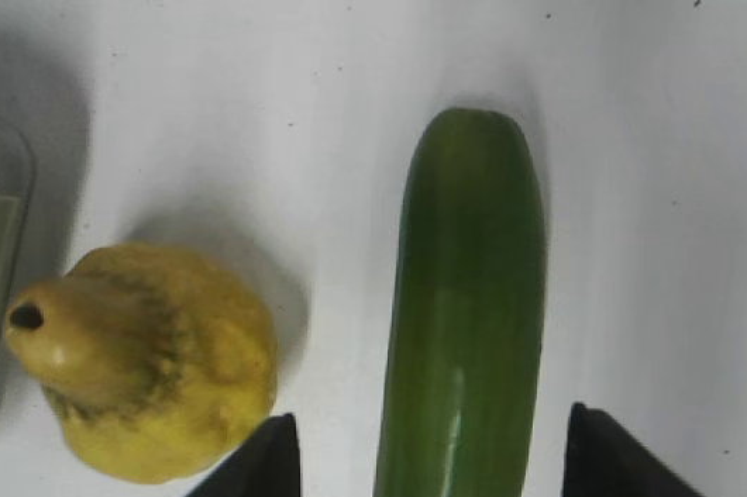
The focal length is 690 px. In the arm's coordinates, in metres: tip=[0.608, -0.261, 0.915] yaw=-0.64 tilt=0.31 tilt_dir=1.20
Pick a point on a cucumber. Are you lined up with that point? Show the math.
Cucumber: at (455, 382)
Where the gripper would land: (448, 366)
Gap right in the picture ≈ 0.002 m
Gap up in the picture ≈ -0.005 m
Picture right, in the arm's axes = (cos(yaw), sin(yaw)) = (cos(-0.64), sin(-0.64)) = (0.802, -0.597)
Picture up, in the arm's axes = (-sin(yaw), cos(yaw)) = (0.597, 0.802)
Move = gap right * picture right + gap up * picture up = 0.002 * (0.802, -0.597) + (-0.005) * (0.597, 0.802) = (-0.001, -0.005) m
New position = tip + move = (0.608, -0.261) + (-0.001, -0.005) = (0.607, -0.266) m
Distance to move = sqrt((-0.001)^2 + (-0.005)^2) = 0.005 m
Lined up (within 0.02 m)? 0.005 < 0.02, so yes
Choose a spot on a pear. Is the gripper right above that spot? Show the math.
Pear: at (145, 359)
Where the gripper would land: (448, 366)
Gap right in the picture ≈ -0.076 m
Gap up in the picture ≈ 0.006 m
Picture right, in the arm's axes = (cos(yaw), sin(yaw)) = (cos(-0.64), sin(-0.64)) = (0.802, -0.597)
Picture up, in the arm's axes = (-sin(yaw), cos(yaw)) = (0.597, 0.802)
Move = gap right * picture right + gap up * picture up = -0.076 * (0.802, -0.597) + 0.006 * (0.597, 0.802) = (-0.057, 0.050) m
New position = tip + move = (0.608, -0.261) + (-0.057, 0.050) = (0.551, -0.211) m
Distance to move = sqrt((-0.057)^2 + 0.050^2) = 0.076 m
Lined up (within 0.02 m)? 0.076 >= 0.02, so no
